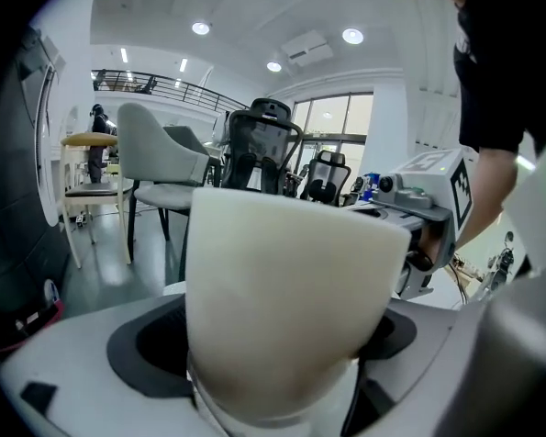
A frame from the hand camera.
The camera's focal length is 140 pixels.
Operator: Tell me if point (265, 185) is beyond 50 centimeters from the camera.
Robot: Yes.
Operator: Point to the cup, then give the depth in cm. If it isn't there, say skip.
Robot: (285, 299), 6.2 centimeters
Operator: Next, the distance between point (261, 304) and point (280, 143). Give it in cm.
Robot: 106.6
